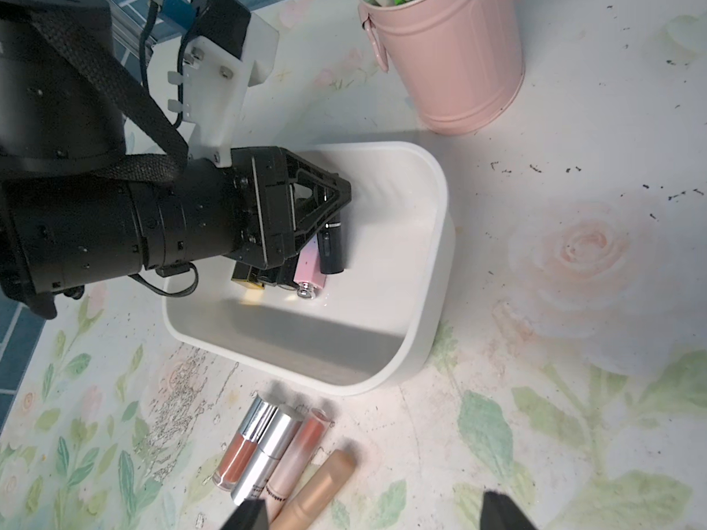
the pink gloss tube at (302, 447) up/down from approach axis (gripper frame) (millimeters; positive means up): -144
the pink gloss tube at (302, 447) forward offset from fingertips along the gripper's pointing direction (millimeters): 152
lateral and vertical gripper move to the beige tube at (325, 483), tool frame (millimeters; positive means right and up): -29, -150
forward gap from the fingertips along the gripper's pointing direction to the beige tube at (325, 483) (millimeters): 128
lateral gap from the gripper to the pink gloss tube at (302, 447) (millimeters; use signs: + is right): -48
